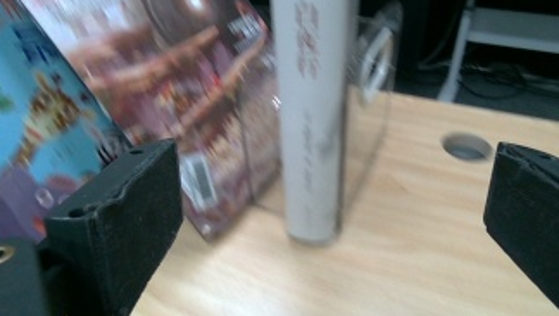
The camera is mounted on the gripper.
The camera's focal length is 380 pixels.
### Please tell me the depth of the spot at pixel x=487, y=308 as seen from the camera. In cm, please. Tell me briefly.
From where the picture was taken, the spot at pixel x=487, y=308 is about 24.1 centimeters away.

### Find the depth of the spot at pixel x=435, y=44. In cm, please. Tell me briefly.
The spot at pixel x=435, y=44 appears at a camera distance of 176.1 centimeters.

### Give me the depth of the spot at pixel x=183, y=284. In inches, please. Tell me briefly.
From the viewpoint of this photo, the spot at pixel x=183, y=284 is 10.8 inches away.

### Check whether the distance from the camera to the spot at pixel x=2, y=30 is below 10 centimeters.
no

